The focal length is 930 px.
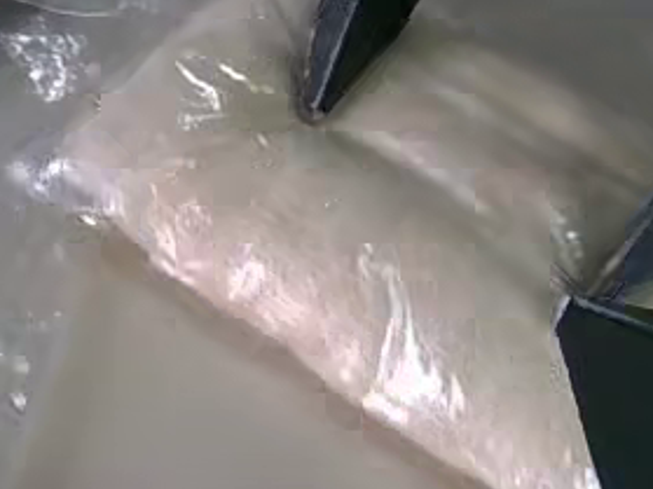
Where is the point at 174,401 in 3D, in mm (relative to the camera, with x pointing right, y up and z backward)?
(-28, -29, -166)

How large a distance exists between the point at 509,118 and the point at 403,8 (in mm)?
31

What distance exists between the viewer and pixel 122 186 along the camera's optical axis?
0.583ft

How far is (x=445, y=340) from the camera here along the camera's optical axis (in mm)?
168

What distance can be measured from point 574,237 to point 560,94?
0.111 ft

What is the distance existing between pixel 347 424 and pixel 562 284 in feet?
0.15

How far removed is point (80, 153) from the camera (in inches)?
7.11

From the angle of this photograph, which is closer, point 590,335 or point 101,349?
point 590,335

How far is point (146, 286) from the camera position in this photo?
0.587 feet

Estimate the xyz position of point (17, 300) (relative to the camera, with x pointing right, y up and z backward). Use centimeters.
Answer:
(-5.8, -1.0, -16.7)

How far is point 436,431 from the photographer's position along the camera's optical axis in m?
0.17

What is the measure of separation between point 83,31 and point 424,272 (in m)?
0.09

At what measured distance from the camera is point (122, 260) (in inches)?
7.03

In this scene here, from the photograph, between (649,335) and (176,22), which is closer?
(649,335)

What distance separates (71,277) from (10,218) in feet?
0.06

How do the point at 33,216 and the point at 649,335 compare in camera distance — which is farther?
the point at 33,216

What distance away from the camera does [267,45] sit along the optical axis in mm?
196

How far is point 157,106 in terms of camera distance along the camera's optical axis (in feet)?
0.61

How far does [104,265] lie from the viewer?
177mm

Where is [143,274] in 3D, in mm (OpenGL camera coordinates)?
(-36, -6, -180)

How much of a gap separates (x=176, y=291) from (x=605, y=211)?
0.266ft
